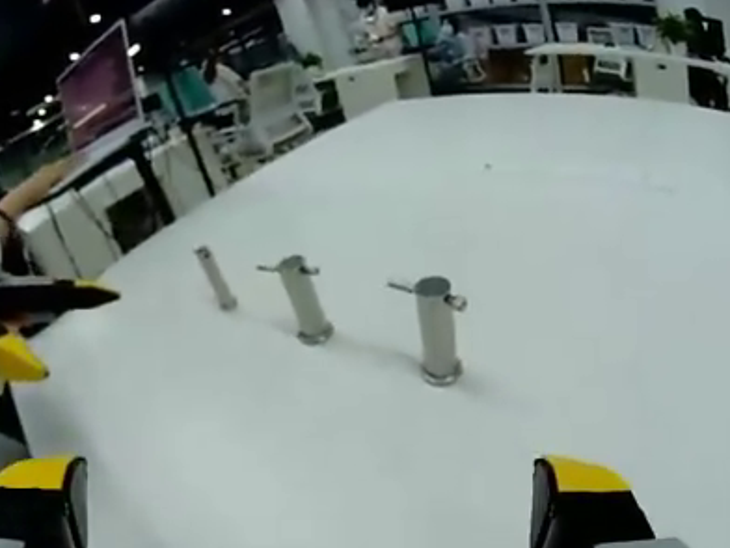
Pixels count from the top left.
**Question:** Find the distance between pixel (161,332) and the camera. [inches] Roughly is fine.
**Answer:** about 14 in

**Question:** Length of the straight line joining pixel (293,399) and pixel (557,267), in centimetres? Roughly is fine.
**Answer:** about 23 cm

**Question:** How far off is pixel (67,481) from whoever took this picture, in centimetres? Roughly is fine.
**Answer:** about 7 cm

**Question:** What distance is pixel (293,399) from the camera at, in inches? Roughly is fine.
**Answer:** about 10 in

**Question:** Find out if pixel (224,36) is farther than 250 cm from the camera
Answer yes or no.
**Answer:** yes

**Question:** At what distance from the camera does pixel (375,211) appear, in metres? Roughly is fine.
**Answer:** about 0.46 m

